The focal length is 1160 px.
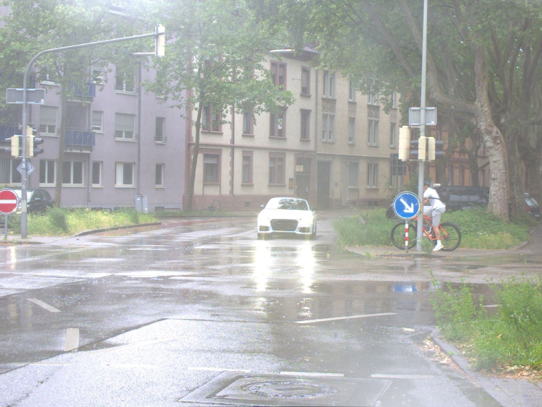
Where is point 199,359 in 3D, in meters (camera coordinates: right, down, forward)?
(-0.60, 1.30, 9.79)

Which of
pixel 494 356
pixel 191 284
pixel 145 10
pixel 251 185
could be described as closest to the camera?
pixel 494 356

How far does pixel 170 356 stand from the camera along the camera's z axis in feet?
32.8

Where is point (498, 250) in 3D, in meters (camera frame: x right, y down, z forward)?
(6.10, 1.25, 31.11)

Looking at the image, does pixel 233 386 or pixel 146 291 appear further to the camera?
pixel 146 291

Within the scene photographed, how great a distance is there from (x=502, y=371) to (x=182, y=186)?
63.0 meters

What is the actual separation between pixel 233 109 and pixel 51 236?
31.1 m

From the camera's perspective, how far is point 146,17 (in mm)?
56719

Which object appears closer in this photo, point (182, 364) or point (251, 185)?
point (182, 364)

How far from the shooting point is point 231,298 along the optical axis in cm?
1481

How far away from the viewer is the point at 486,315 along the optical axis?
11.6 meters

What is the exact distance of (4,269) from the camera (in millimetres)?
29958

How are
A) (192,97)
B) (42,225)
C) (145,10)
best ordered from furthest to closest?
(192,97), (145,10), (42,225)

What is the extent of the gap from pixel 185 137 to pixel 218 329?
60654 millimetres

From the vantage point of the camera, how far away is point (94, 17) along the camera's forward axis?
5284cm

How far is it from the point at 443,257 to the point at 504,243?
16.5 feet

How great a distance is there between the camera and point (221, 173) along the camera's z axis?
7647cm

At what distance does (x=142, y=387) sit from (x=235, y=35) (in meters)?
56.1

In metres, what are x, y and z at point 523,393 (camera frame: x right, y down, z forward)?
(1.87, 1.39, 8.61)

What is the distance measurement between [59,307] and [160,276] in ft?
41.7

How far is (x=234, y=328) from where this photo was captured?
39.6 feet

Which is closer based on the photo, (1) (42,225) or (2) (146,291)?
(2) (146,291)

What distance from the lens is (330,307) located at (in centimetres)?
2761
